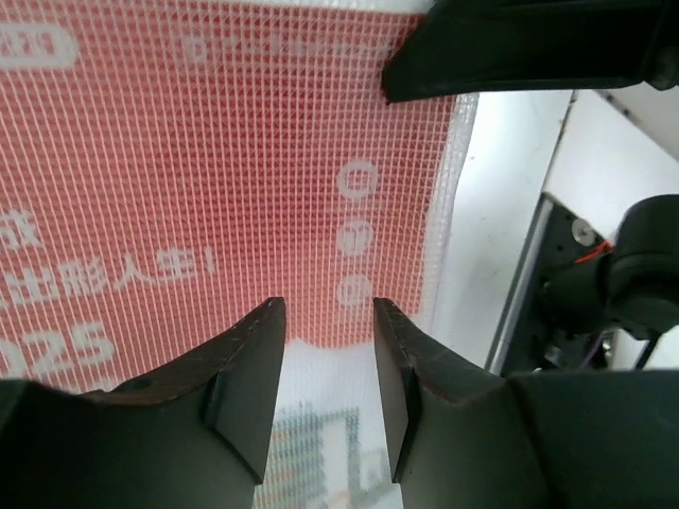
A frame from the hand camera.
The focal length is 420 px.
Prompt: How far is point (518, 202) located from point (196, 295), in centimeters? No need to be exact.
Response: It comes to 34 centimeters.

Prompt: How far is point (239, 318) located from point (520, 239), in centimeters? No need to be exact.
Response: It comes to 31 centimeters.

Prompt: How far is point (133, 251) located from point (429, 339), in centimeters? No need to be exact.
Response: It comes to 10 centimeters.

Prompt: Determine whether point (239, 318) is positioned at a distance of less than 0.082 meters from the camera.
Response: nope

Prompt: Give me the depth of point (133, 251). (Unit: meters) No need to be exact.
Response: 0.14 meters from the camera.

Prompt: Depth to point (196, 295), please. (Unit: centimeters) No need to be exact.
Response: Estimated at 15 centimeters.

